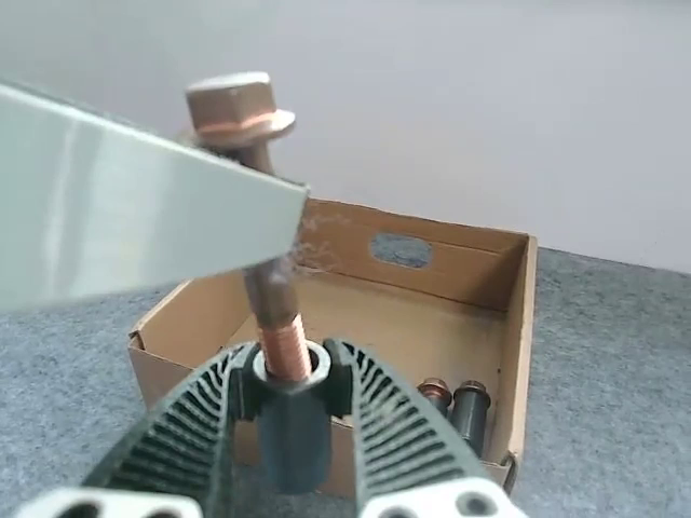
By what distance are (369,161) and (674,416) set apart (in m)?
0.32

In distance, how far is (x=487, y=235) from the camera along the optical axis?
346 millimetres

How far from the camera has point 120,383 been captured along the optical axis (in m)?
0.32

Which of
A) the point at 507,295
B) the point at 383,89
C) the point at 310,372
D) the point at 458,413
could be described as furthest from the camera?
the point at 383,89

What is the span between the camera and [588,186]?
1.369ft

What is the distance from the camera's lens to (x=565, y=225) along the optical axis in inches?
17.39

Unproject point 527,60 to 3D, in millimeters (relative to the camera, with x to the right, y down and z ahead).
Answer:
(138, -158, 389)

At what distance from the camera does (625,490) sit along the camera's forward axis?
25.0 cm

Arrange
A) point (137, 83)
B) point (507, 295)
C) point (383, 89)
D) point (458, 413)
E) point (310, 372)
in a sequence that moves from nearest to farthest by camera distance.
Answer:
point (310, 372) → point (458, 413) → point (507, 295) → point (383, 89) → point (137, 83)

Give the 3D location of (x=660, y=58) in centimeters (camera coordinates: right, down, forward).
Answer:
(22.3, -14.7, 35.6)

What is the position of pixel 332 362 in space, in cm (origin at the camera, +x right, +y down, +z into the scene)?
(-0.5, 2.4, 11.1)

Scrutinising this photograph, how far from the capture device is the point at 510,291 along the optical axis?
0.36m

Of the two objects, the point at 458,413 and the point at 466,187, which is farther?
the point at 466,187

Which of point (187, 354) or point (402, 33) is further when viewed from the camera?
point (402, 33)

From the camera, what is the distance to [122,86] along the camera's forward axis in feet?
1.76

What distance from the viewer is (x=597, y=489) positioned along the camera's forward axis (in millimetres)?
251

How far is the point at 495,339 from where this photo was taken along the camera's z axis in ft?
1.18

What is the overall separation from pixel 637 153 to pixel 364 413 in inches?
15.33

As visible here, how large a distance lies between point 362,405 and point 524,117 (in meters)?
0.37

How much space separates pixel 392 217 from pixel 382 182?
125 millimetres

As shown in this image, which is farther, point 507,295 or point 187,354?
point 507,295

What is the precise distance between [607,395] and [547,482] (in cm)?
8.6

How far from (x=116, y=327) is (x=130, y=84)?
11.71 inches
